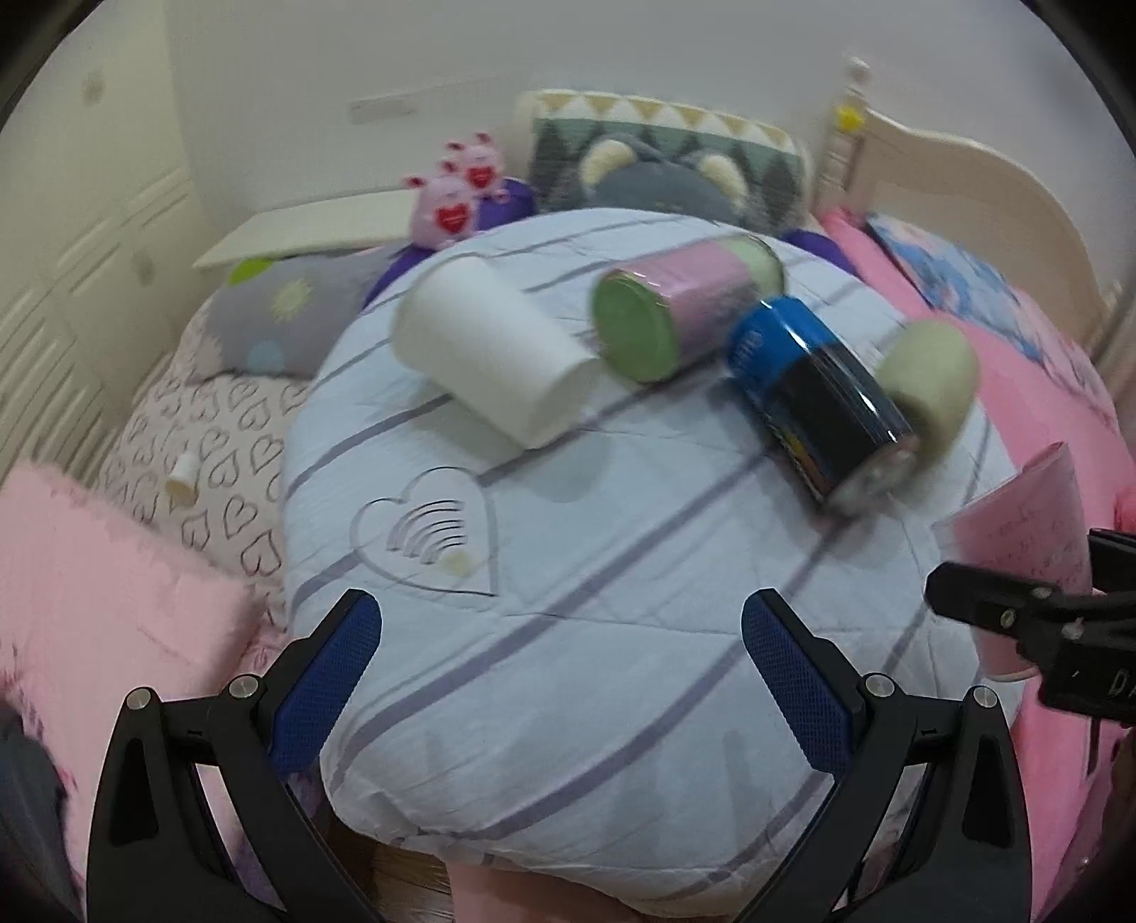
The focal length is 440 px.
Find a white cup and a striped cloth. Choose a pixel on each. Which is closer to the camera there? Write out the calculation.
White cup: pixel (463, 328), depth ≈ 18.3 cm
Striped cloth: pixel (561, 703), depth ≈ 14.2 cm
Comparison: 14.2 < 18.3
Closer: striped cloth
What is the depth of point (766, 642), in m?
0.092
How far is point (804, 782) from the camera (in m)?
0.118
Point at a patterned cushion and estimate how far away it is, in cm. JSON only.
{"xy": [569, 120], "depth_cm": 78.1}
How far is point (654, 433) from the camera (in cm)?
22.2
